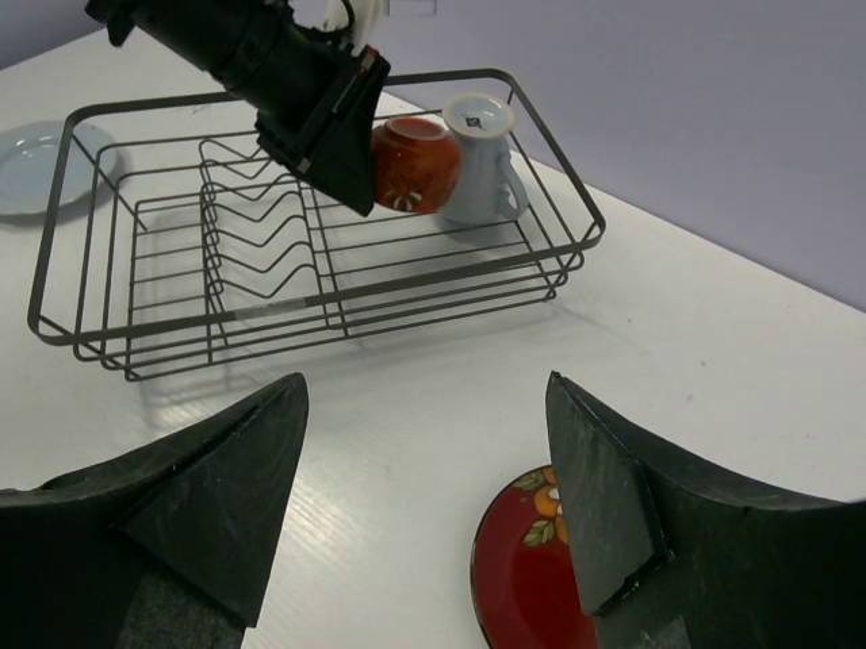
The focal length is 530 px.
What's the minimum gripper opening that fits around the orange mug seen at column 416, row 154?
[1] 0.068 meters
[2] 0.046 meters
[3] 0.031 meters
1
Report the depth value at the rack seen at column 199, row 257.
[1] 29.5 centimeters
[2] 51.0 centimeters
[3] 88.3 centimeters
2
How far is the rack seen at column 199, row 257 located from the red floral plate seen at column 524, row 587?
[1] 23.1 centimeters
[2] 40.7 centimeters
2
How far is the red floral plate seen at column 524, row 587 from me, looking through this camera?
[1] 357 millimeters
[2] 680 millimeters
1
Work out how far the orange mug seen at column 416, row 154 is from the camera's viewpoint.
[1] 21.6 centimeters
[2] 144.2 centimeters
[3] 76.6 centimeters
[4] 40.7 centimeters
4
